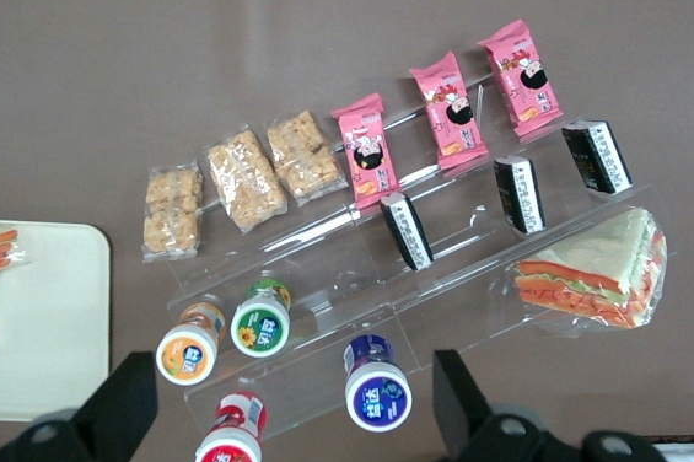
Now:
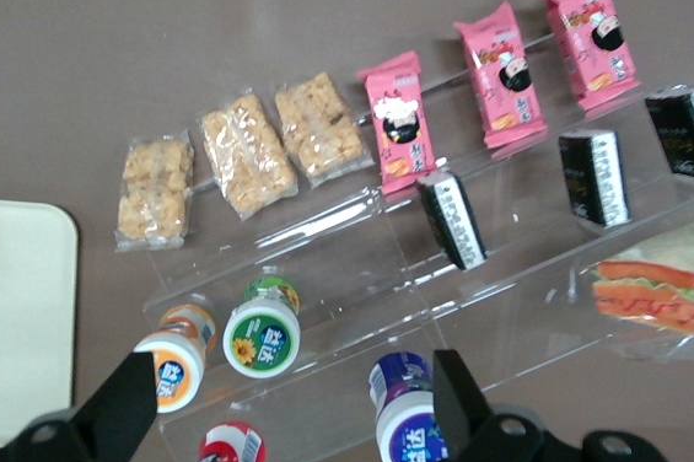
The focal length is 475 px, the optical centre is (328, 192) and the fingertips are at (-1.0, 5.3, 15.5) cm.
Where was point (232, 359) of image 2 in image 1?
[238, 343]
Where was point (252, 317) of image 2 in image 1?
[252, 311]
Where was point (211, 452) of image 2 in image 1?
[225, 413]
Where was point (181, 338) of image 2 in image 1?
[198, 328]
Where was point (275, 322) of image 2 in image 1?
[270, 314]
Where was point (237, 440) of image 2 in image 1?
[244, 404]
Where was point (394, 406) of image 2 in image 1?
[358, 372]
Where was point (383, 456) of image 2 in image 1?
[350, 409]
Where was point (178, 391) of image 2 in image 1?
[198, 368]
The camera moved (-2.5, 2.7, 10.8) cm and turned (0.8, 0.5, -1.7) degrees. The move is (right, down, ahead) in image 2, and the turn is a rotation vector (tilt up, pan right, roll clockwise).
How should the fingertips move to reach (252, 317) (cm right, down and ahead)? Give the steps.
Same point in image 1: (252, 311)
Lens distortion: small
Without the rotation = (252, 311) rotated by (-0.8, -0.5, 1.7) degrees = (244, 316)
Disparity in x = 244 - 252 = -8 px, too small to triangulate
Depth ≈ 33.8 cm
Right of the camera = (x - centre x) × depth / focal length = (252 - 328) × 33.8 / 475 = -5.4 cm
Down from the camera = (y - centre y) × depth / focal length = (317 - 192) × 33.8 / 475 = 8.9 cm
Offset = (right, down, depth) - fingertips = (-5.4, 8.9, 33.8) - (-1.0, 5.3, 15.5) = (-4.4, 3.6, 18.3) cm
If I closed now, would that point be between the fingertips? no
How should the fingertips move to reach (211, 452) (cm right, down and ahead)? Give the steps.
Same point in image 1: (225, 413)
Lens distortion: small
Without the rotation = (225, 413) rotated by (-0.8, -0.5, 1.7) degrees = (213, 418)
Disparity in y = 418 - 452 = -34 px
Pixels from centre = 418 - 192 = 226 px
Depth = (focal length × move down - pixels from centre × move ahead) / disparity = (475 × 2.7 - 226 × 10.8) / (-34) = (1282.5 - 2440.8) / (-34) = -1158.3 / (-34) = 34.1 cm
Right of the camera ≈ -8.5 cm
Down from the camera ≈ 18.9 cm
Offset = (right, down, depth) - fingertips = (-8.5, 18.9, 34.1) - (-1.0, 5.3, 15.5) = (-7.5, 13.6, 18.6) cm
If I closed now, would that point be between the fingertips? no
